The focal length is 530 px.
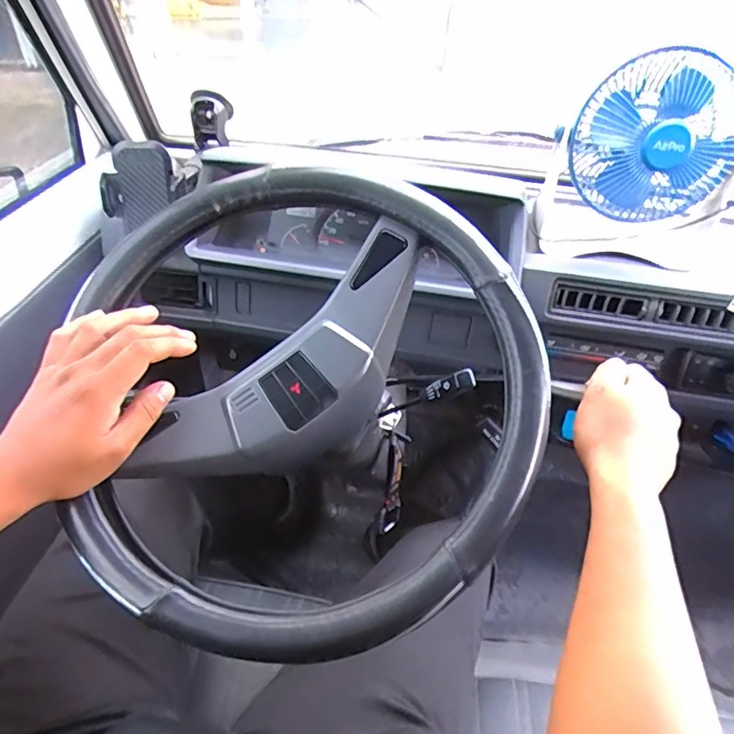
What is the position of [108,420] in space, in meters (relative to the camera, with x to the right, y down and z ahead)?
(-0.181, 0.038, 0.370)

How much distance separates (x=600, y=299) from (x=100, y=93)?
60.1 centimetres

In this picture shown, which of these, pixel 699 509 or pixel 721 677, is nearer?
pixel 721 677

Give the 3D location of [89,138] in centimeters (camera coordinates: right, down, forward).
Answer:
(-32.8, -27.0, 62.5)

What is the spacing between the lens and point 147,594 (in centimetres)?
37.2

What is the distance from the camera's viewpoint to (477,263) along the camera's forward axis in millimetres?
430

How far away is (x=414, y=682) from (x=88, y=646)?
281mm

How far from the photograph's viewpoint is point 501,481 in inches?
15.25

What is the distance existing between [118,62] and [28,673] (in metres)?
0.613

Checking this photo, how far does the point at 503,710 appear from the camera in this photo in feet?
1.750

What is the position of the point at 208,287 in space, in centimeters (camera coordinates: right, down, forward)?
(-20.3, -10.1, 67.7)

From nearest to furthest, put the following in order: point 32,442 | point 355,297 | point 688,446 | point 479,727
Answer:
point 32,442 → point 355,297 → point 479,727 → point 688,446

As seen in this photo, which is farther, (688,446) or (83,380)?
(688,446)

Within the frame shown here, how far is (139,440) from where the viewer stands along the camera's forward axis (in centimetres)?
39.4

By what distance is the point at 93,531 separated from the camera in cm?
39.8

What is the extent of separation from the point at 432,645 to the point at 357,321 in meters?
0.295

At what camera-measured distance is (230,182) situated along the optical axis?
1.487 feet

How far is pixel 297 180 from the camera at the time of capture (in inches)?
17.56

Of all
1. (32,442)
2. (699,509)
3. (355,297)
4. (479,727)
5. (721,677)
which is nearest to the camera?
(32,442)

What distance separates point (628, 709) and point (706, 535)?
38.26 inches

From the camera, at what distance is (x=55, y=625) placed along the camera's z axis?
0.456 m

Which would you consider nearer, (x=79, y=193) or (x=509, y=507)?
(x=509, y=507)

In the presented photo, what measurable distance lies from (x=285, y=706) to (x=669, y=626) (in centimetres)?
32.8
